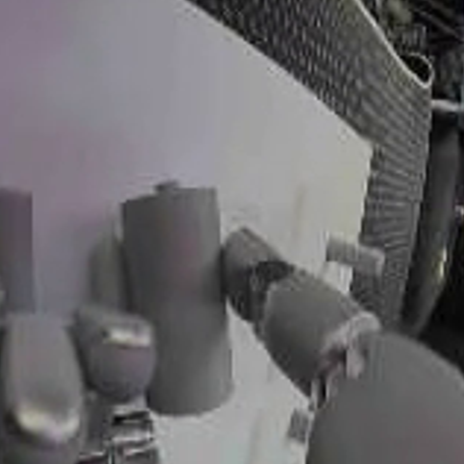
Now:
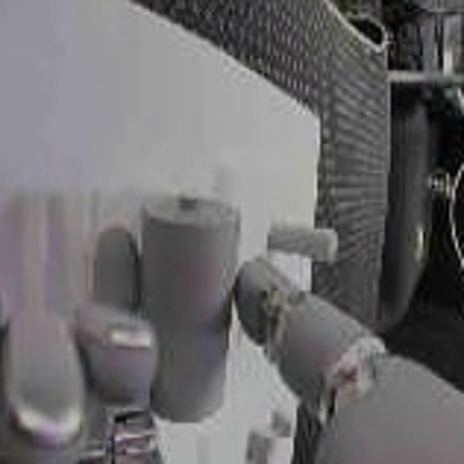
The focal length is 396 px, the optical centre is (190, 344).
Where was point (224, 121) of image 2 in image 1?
[303, 148]
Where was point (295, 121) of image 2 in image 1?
[349, 147]
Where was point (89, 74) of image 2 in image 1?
[220, 102]
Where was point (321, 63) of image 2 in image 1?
[376, 98]
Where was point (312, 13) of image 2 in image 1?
[373, 53]
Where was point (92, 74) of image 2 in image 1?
[222, 102]
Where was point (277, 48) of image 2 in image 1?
[344, 86]
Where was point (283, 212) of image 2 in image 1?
[335, 228]
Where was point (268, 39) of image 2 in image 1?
[339, 78]
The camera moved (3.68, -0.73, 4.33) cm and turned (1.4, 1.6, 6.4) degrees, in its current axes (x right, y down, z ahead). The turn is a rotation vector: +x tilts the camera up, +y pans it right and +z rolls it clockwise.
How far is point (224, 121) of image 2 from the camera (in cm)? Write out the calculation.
Same point in image 1: (303, 148)
Lens distortion: too large to triangulate
Estimated depth ≈ 20.2 cm
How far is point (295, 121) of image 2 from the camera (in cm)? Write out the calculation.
Same point in image 1: (349, 147)
Lens distortion: too large to triangulate
Estimated depth ≈ 27.4 cm
